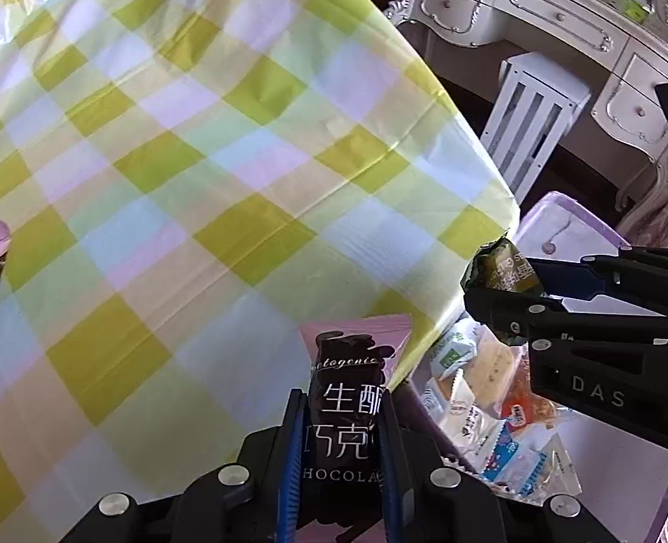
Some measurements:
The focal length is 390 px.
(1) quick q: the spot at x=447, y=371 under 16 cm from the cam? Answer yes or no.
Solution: no
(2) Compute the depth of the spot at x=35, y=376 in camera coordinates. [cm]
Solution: about 16.1 cm
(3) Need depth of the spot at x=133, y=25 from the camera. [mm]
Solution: about 334 mm
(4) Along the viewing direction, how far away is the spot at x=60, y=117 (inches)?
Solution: about 11.3 in
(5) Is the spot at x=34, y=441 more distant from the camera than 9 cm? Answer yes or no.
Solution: yes
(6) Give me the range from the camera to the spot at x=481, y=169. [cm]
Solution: about 30.1 cm
